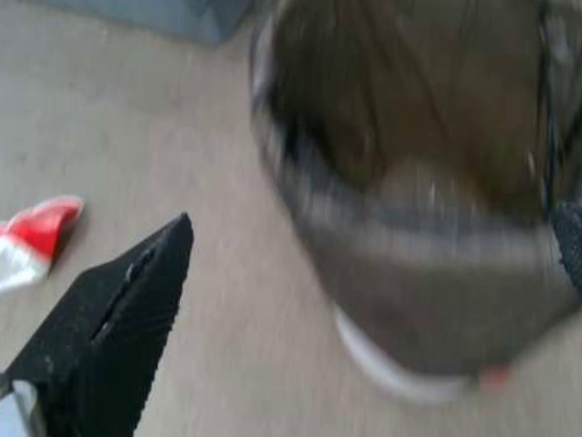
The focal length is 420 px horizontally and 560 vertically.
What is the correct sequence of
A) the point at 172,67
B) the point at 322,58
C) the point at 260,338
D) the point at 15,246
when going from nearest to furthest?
the point at 322,58
the point at 260,338
the point at 15,246
the point at 172,67

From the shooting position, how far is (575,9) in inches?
10.57

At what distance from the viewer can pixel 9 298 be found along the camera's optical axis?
58.5 cm

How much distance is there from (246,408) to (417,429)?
0.590 ft

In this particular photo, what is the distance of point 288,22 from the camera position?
0.338 m

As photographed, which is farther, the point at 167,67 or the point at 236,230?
the point at 167,67

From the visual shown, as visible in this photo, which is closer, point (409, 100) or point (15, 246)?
point (409, 100)

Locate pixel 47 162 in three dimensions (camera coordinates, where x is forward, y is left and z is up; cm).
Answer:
(69.8, 38.2, 6.7)

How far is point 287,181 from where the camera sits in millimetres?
249

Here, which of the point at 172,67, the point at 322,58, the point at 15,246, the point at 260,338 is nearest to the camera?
the point at 322,58

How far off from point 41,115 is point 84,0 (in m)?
0.215

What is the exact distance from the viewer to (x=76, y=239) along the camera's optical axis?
61.7cm

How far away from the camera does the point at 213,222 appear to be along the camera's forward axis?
1.917 ft

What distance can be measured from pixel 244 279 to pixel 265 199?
0.313 feet

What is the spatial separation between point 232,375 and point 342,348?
125mm

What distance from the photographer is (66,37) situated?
85.7 cm

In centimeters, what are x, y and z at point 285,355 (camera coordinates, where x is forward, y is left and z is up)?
(48.1, 0.5, -11.5)

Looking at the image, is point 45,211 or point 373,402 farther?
point 45,211

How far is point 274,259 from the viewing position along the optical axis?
1.771 ft

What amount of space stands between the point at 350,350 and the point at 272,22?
0.915 ft

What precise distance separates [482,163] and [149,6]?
24.23 inches

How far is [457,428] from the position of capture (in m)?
0.412

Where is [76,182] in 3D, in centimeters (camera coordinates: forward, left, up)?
(66.8, 32.2, 4.2)
